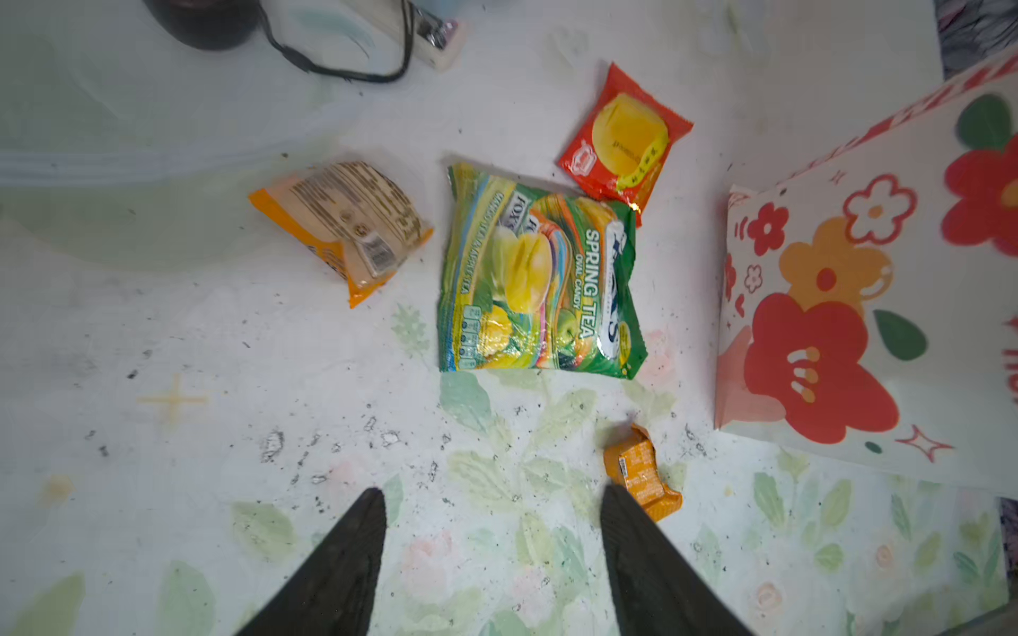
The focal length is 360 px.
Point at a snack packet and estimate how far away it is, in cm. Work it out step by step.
Pixel: (616, 153)
Edges: (585, 122), (663, 165)
Span in pixels = sqrt((663 - 585)**2 + (165 - 122)**2) = 89 px
Real span ~ 7.0 cm
Depth = focal length * real span / span in pixels = 360 * 7.0 / 89 = 28.3 cm
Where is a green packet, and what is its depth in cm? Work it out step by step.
Pixel: (535, 306)
Edges: (444, 266), (630, 273)
Span in pixels = sqrt((630 - 444)**2 + (273 - 266)**2) = 186 px
Real span ~ 13.7 cm
Depth = focal length * real span / span in pixels = 360 * 13.7 / 186 = 26.5 cm
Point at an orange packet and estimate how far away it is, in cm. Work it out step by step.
Pixel: (631, 458)
Edges: (621, 442), (663, 518)
Span in pixels = sqrt((663 - 621)**2 + (518 - 442)**2) = 87 px
Real span ~ 6.6 cm
Depth = focal length * real span / span in pixels = 360 * 6.6 / 87 = 27.3 cm
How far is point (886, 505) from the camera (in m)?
0.358
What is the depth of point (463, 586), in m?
0.245
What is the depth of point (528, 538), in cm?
25.9
